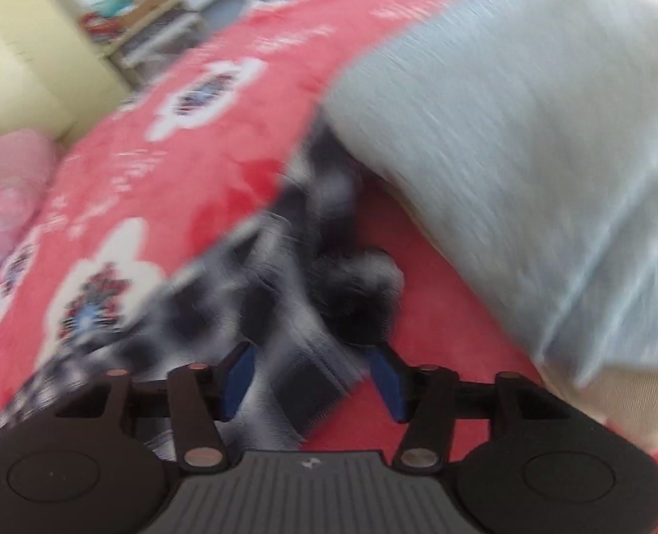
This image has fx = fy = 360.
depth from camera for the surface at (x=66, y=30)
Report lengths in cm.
Roughly 121.1 cm
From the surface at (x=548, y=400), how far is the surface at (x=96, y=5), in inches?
Roughly 95.4 in
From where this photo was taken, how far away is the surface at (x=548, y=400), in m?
Roughly 0.073 m
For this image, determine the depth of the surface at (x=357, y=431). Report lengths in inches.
Roughly 6.2 in
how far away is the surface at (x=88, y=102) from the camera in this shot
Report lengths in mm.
Roughly 1496 mm
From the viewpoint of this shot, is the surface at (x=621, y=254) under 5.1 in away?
Yes
